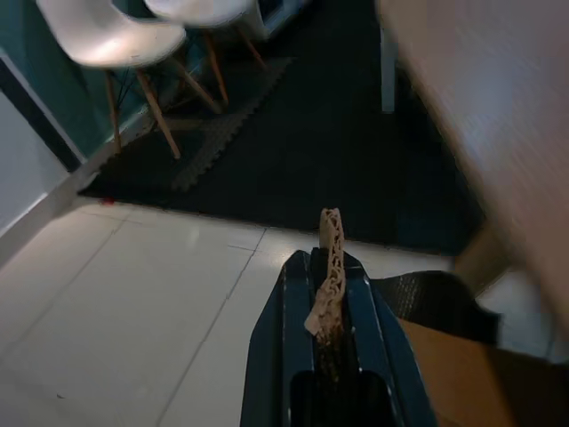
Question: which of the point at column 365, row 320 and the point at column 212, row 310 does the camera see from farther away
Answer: The point at column 212, row 310.

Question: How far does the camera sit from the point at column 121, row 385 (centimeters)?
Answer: 91.5 cm.

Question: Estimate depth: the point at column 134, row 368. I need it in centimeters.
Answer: 93.6 cm.

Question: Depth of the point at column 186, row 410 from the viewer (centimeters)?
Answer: 86.2 cm.

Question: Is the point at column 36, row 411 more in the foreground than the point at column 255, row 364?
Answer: No.

